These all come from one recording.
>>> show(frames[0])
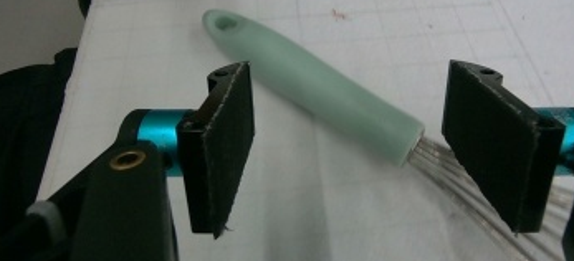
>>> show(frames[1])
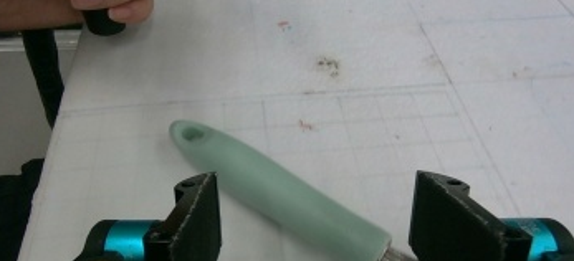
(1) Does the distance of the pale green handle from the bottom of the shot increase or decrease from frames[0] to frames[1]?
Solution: Decrease.
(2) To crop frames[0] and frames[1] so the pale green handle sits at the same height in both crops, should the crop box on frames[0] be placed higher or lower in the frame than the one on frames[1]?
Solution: Higher.
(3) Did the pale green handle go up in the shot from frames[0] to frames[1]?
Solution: No.
